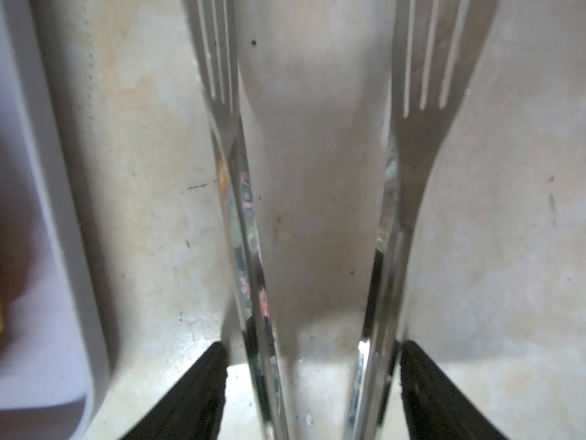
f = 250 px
<question>Estimate how far point (151, 233) lies from point (271, 352) in the physical scene.</question>
<answer>5.9 cm</answer>
<question>Checking: how far is point (242, 374) from my camera right now?</question>
<answer>9.7 cm</answer>
<question>What's the depth of point (101, 420) in this frame?</question>
<answer>10.5 cm</answer>
<question>How far do you reckon point (158, 259) is from point (101, 420)?</question>
<answer>7.1 cm</answer>
<question>Tell me if point (209, 233) is beyond 13 cm from the camera. Answer yes or no.</question>
<answer>no</answer>
<question>How far does the camera sit from point (521, 163)?</question>
<answer>7.6 cm</answer>
<question>Give me the range from the camera to point (158, 259).</question>
<answer>8.9 cm</answer>
<question>What depth does the camera see point (151, 233) at?</question>
<answer>8.8 cm</answer>
